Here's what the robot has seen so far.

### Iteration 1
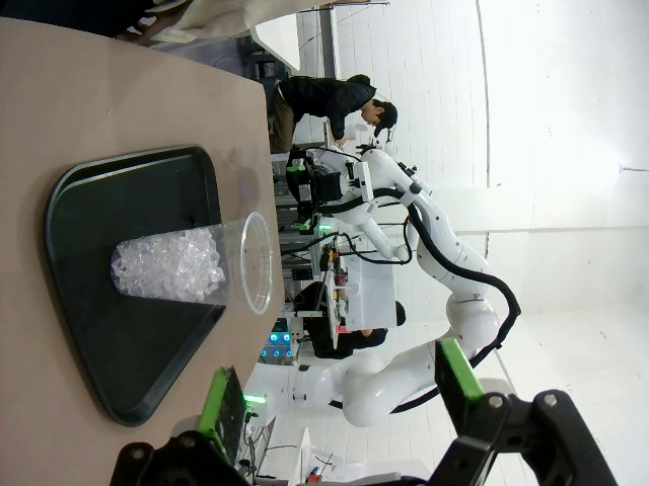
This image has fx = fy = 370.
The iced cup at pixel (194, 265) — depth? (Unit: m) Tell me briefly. 0.3 m, roughly.
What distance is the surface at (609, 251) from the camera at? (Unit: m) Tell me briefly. 3.7 m or so.
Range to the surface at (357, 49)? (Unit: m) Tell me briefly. I'd estimate 3.5 m.

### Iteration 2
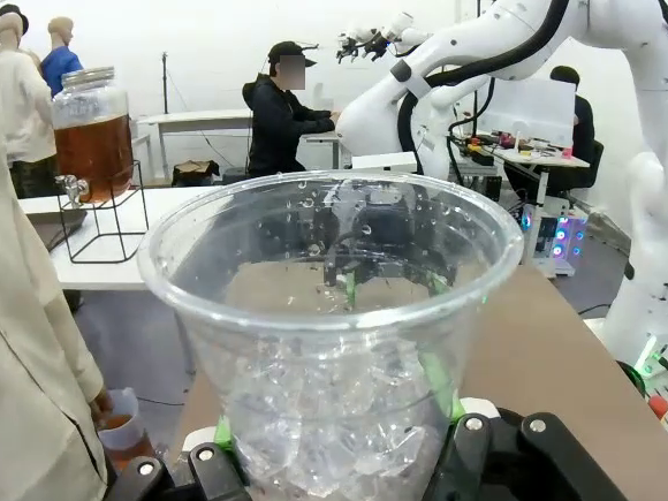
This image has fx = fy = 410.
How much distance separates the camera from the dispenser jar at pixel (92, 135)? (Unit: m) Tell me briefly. Around 0.6 m.
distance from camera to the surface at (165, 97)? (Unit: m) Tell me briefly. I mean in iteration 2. It's roughly 3.6 m from the lens.

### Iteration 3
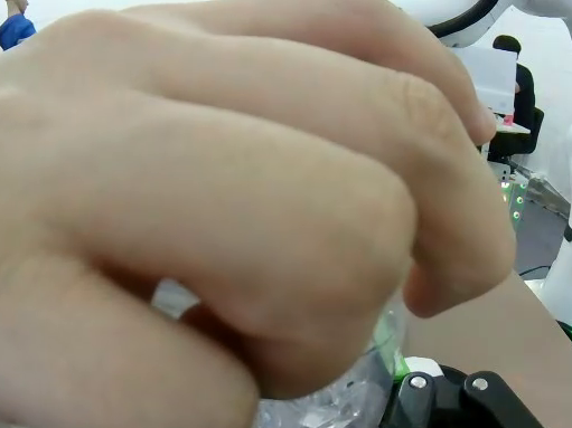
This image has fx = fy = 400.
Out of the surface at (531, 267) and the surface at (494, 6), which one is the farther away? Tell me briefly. The more distant is the surface at (531, 267).
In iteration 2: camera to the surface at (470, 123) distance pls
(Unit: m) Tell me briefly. I'd say 2.4 m.
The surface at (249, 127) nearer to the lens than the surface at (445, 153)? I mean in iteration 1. Yes
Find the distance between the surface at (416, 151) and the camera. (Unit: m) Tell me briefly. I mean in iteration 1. Estimated at 3.8 m.
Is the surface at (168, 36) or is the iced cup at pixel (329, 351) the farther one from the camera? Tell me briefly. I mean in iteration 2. The surface at (168, 36) is further.
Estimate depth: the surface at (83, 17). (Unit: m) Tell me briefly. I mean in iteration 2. 3.1 m.
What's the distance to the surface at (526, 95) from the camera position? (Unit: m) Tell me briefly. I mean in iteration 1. It's 3.4 m away.
